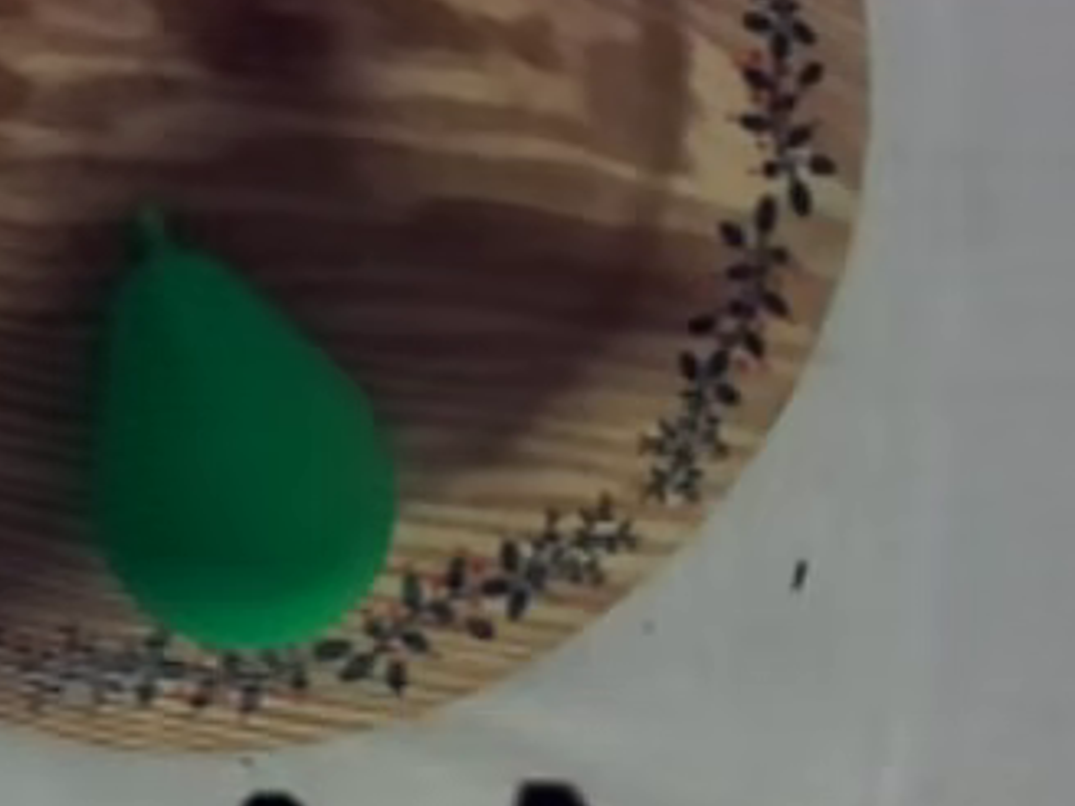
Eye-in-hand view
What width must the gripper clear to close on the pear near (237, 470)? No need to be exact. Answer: 7 centimeters
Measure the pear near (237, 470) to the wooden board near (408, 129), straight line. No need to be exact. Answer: 9 centimeters
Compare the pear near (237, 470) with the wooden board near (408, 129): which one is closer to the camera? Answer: The pear
